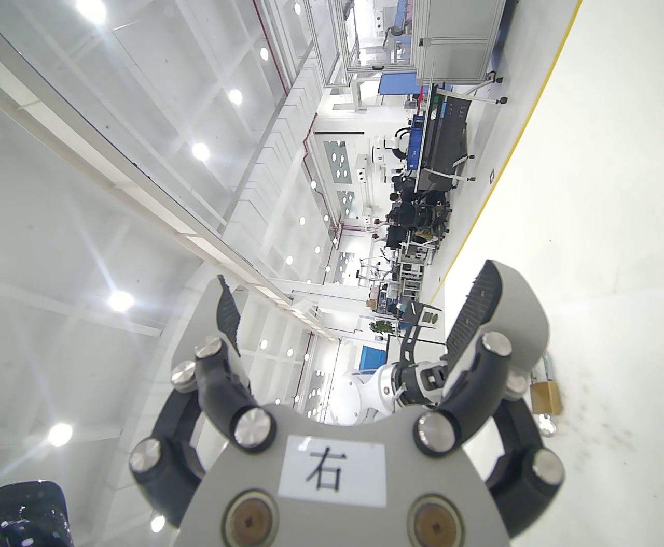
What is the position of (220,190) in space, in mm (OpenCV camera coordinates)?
(-1924, -1117, 4031)

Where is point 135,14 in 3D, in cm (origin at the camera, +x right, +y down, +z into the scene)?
(-229.5, -274.8, 245.8)

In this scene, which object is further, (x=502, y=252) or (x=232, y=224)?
(x=232, y=224)

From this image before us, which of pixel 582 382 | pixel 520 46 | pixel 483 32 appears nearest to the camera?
pixel 582 382

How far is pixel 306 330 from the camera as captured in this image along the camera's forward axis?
6.791 m

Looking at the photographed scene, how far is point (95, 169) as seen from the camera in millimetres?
2407

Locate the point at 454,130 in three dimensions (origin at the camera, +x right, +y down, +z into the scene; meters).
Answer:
(1.346, -1.478, 2.840)

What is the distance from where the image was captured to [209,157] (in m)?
3.792

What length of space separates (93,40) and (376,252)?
573.1cm

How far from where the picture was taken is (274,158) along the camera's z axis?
4.789m

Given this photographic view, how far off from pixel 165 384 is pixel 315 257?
435.6cm

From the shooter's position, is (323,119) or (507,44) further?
(323,119)

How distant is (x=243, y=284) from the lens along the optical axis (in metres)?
4.475

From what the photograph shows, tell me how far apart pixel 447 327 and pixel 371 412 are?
1.525 ft

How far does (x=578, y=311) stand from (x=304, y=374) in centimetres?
682.9

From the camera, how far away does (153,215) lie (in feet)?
9.823

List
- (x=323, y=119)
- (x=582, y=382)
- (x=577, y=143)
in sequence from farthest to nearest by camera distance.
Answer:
1. (x=323, y=119)
2. (x=577, y=143)
3. (x=582, y=382)

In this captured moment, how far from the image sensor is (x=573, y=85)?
0.256 meters

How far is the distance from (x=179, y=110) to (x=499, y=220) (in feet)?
13.664

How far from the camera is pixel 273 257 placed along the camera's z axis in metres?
5.418

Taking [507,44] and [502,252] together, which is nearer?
[502,252]

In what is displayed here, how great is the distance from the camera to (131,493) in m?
2.728

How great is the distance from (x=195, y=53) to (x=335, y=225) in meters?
4.420
